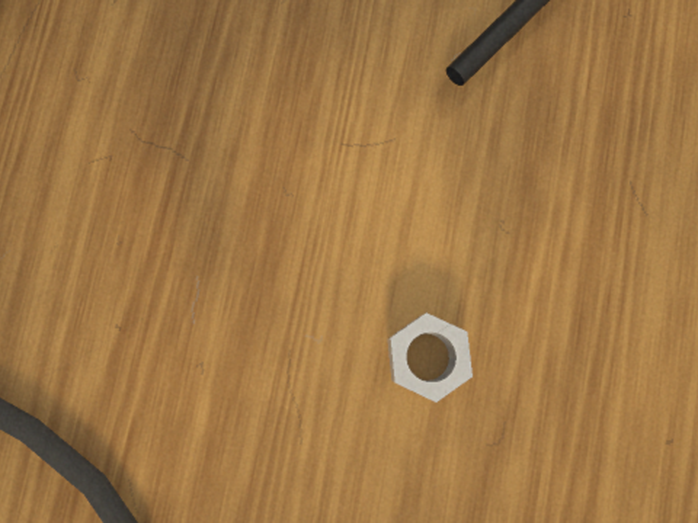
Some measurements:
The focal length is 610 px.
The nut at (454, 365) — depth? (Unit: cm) 15.5cm
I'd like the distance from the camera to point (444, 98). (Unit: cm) 17.5cm
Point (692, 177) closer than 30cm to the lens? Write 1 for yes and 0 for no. 1
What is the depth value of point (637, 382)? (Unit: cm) 16.5cm
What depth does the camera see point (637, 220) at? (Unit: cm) 17.1cm
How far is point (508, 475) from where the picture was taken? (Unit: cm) 16.1cm
